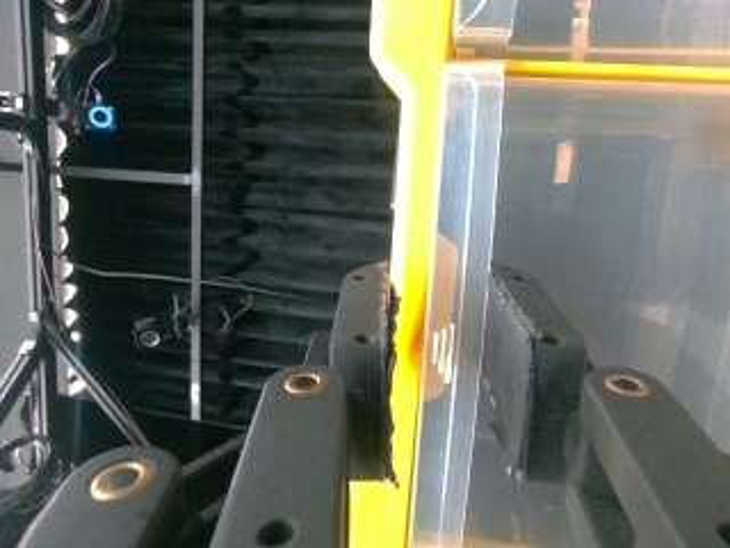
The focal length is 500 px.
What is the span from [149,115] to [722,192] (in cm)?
232.0

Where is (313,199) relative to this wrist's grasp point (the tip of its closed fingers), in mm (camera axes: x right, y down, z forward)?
(-222, -309, 1922)

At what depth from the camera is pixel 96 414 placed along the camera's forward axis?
1464 millimetres

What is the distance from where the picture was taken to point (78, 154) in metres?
2.165

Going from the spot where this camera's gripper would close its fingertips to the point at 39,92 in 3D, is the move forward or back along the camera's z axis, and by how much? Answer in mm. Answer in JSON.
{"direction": "forward", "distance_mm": 1166}

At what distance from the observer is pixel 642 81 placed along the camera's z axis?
101 mm

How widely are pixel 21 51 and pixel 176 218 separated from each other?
3.038 feet

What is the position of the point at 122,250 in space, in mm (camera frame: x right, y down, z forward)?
(-1039, -103, 2180)

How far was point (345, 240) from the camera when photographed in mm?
2030

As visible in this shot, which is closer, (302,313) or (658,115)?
(658,115)

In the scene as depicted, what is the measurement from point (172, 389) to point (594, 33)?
7.688 feet

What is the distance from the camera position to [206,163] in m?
2.094

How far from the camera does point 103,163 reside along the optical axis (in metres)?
2.150

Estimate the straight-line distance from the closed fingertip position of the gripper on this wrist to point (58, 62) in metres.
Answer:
1.585

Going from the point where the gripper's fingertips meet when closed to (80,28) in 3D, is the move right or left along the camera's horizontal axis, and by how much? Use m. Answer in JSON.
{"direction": "left", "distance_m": 0.730}

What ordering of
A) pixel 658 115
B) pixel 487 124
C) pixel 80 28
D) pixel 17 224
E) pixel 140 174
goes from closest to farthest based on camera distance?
1. pixel 487 124
2. pixel 658 115
3. pixel 80 28
4. pixel 140 174
5. pixel 17 224

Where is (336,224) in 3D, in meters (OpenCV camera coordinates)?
(-0.113, -0.199, 2.031)

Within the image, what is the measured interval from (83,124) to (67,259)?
39.40 inches

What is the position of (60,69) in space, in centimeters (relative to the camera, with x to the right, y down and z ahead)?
(-80.2, -53.9, 134.5)

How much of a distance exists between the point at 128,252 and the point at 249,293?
561 millimetres

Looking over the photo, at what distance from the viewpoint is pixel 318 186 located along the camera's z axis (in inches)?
79.83

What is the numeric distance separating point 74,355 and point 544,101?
153.4 cm

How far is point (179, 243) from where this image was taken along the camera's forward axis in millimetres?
2132

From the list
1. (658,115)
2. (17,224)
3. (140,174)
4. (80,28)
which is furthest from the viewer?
(17,224)

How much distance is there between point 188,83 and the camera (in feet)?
6.811

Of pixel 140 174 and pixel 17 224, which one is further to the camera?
pixel 17 224
